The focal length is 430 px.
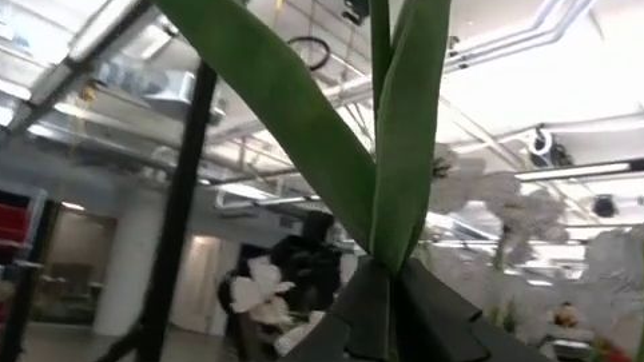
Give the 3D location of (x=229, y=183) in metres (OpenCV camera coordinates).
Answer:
(-1.097, 0.039, 5.293)

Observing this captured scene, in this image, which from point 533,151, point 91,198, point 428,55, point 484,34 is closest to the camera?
point 428,55

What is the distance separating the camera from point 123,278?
5.225 meters

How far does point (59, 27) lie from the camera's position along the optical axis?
3305 millimetres

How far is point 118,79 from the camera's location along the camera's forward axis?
3.480m

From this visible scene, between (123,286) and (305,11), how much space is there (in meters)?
3.961

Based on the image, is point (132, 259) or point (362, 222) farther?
point (132, 259)

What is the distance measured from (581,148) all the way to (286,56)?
4.083 m

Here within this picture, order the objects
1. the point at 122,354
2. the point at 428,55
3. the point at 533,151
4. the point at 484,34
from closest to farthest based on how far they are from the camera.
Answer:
1. the point at 428,55
2. the point at 122,354
3. the point at 484,34
4. the point at 533,151

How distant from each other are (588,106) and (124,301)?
16.963 feet

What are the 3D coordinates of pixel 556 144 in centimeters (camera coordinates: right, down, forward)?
(199.8, -30.9, 354.1)

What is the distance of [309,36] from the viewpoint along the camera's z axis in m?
3.083

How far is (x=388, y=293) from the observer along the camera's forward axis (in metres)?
0.083

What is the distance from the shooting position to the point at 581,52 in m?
2.714

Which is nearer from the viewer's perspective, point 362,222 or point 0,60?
point 362,222

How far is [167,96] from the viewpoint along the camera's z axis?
3623 mm

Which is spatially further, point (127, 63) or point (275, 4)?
point (127, 63)

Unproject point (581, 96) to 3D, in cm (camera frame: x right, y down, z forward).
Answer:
(190.8, -62.0, 305.0)

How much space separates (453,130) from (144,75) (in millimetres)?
2540

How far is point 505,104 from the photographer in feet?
10.792

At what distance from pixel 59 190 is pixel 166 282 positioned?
4.550 m

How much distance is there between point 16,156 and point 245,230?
236.9 cm

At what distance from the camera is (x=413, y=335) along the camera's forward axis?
0.080m
